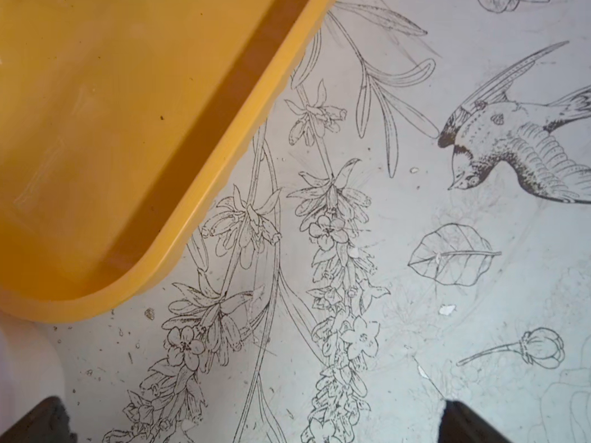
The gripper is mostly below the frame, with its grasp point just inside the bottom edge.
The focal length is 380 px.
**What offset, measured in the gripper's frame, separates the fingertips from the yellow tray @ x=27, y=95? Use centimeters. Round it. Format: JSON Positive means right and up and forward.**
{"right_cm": -15, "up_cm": 4, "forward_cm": 19}

